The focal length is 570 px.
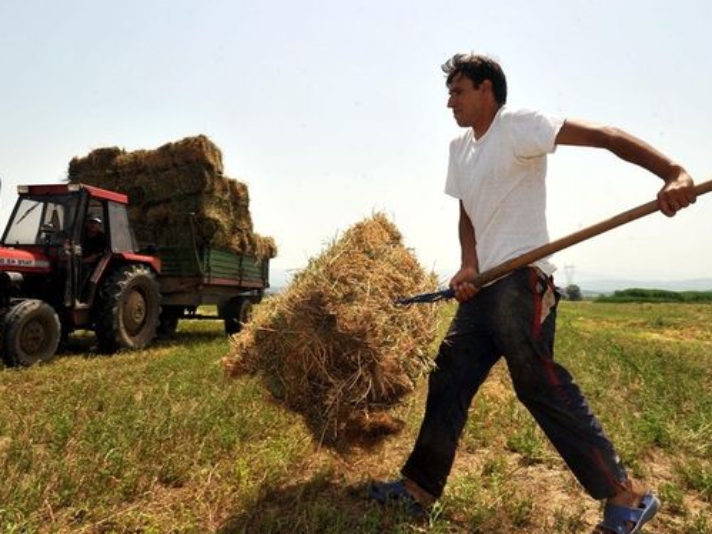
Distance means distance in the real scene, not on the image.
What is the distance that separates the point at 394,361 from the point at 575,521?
1.36m

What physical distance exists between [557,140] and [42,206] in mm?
7527

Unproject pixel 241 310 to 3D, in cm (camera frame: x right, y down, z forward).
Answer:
(-217, 83, 1074)

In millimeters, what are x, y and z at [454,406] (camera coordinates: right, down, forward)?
(506, 724, 3005)

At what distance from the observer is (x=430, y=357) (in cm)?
422

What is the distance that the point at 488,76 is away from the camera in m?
3.02

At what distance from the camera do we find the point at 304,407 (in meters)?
3.72

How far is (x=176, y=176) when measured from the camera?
10489mm

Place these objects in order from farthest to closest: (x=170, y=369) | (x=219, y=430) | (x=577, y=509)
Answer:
1. (x=170, y=369)
2. (x=219, y=430)
3. (x=577, y=509)

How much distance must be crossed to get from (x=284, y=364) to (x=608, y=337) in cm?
1018

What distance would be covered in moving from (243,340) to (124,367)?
2973 millimetres

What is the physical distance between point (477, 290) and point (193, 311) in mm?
8466

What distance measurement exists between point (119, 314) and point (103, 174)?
4.11 metres

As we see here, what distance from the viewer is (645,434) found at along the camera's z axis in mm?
4178

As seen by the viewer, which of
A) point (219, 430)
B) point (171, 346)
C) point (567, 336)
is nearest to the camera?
point (219, 430)

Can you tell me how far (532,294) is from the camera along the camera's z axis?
281cm

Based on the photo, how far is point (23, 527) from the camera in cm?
248

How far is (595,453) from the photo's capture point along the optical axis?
2.75 m

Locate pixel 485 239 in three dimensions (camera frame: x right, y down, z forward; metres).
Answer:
(0.66, -0.14, 3.02)

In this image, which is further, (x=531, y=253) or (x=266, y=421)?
(x=266, y=421)

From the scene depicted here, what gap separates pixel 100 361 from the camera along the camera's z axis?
7.02 metres

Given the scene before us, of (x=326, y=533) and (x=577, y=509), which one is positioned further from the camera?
(x=577, y=509)
